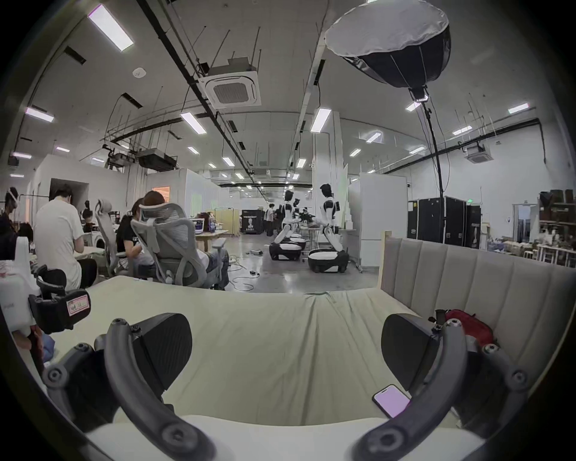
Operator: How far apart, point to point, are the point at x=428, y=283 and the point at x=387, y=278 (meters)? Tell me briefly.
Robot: 0.35 metres or so.
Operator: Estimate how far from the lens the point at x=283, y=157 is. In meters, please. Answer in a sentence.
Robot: It's 7.54 metres away.
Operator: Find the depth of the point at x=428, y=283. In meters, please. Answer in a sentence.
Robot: The depth is 0.57 metres.
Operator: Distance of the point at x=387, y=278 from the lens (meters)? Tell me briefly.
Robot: Depth: 0.92 metres.
